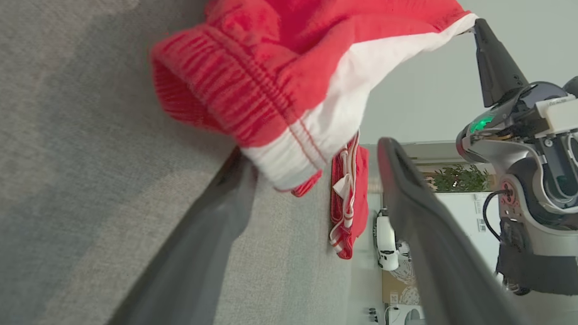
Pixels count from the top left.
Between the surface at (534, 146) and the surface at (69, 224), the one that comes first in depth is the surface at (69, 224).
Relative to the camera, the surface at (538, 95) sits at a depth of 8 inches.
From where the picture was taken, the surface at (83, 55) is about 4 inches away.
The surface at (75, 34) is at a depth of 4 inches.
Measured from the camera, the farther of the surface at (2, 63) and the surface at (522, 259) is the surface at (522, 259).
